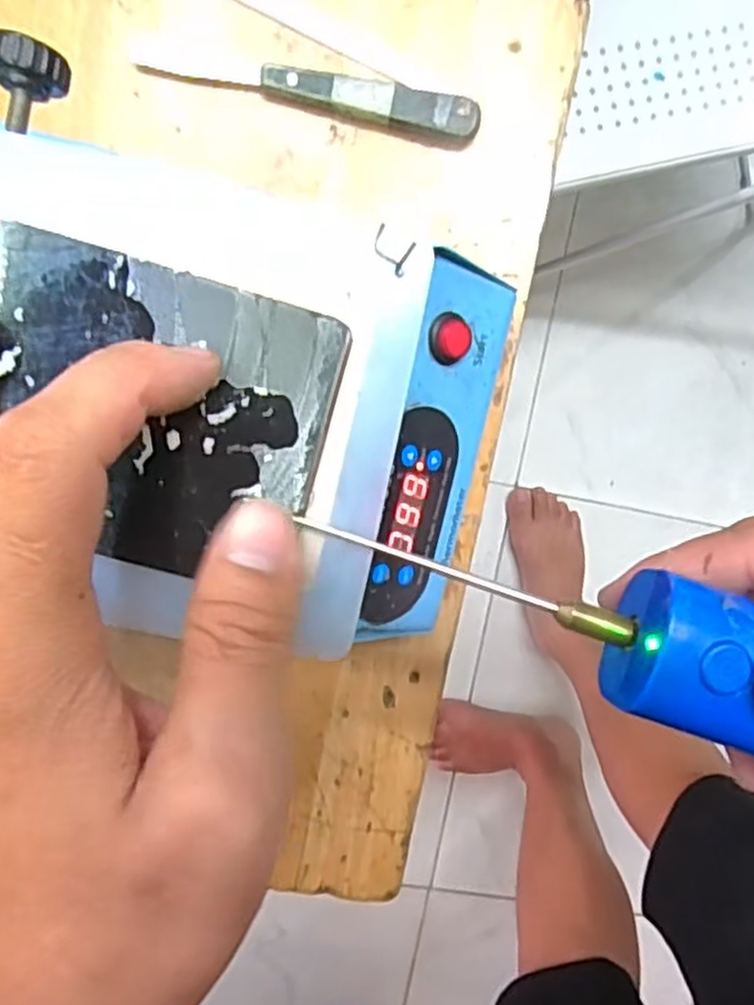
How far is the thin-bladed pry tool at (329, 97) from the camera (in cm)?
29.4
